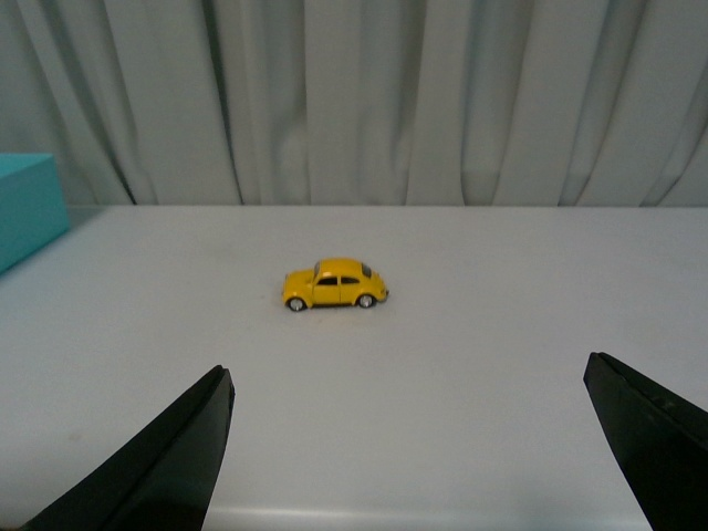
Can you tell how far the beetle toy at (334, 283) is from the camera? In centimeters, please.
About 46.2 centimeters
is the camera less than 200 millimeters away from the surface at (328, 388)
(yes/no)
No
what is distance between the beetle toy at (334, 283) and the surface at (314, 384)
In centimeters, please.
About 11.9 centimeters
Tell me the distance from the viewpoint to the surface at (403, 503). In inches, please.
About 11.6 inches
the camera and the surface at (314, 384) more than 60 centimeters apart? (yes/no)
No
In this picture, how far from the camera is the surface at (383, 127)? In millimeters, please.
About 608 millimeters
